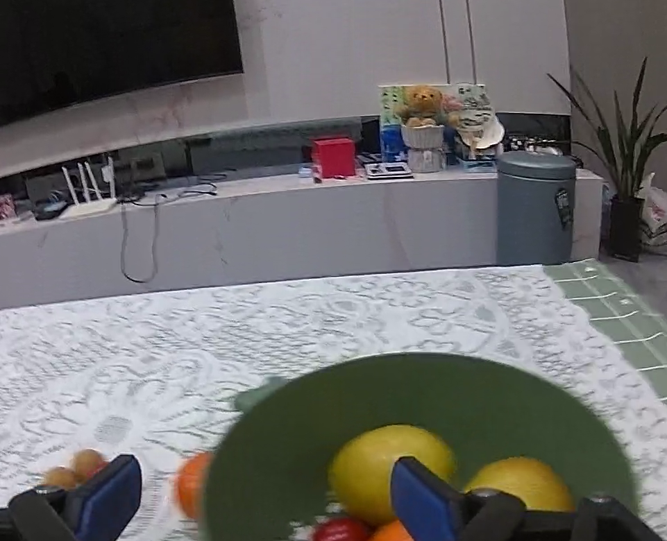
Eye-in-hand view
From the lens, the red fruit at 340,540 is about 24.1 centimetres away.
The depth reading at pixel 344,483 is 26.0 centimetres.
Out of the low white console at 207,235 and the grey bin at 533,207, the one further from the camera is the low white console.
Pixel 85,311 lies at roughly 60.8 centimetres from the camera.
